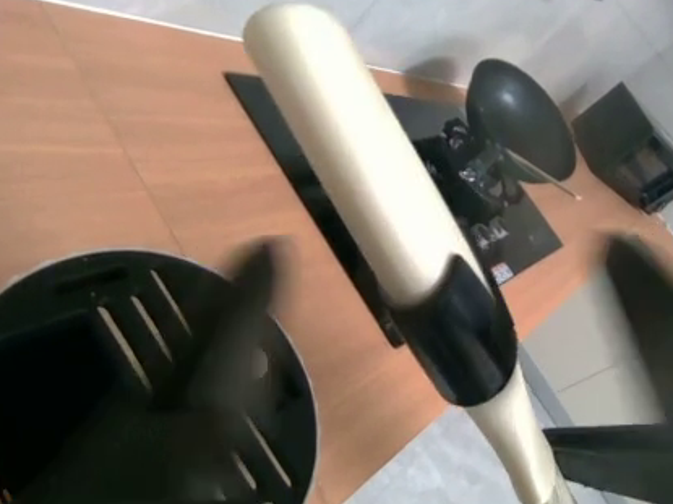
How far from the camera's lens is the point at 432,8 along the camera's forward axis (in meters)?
0.810

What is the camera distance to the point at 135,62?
21.56 inches

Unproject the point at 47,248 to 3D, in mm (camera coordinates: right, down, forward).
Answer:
(-203, -2, 406)

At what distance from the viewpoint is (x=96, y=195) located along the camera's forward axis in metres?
0.449

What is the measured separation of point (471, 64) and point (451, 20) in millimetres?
189

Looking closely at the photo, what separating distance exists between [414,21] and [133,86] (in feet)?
1.533

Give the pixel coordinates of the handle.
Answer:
(357, 169)

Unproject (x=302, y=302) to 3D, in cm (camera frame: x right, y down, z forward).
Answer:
(-3.0, 4.8, 51.6)

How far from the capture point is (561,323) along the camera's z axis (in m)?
1.886

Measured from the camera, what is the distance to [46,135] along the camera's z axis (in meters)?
0.450

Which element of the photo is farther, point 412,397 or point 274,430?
point 412,397

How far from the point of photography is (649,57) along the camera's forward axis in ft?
5.530

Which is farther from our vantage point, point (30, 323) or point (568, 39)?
point (568, 39)

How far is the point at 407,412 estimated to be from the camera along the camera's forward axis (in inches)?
20.69

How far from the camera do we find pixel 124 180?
1.543 ft

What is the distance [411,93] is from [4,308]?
815mm

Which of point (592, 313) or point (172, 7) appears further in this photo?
point (592, 313)

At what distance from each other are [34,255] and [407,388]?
34.7 cm
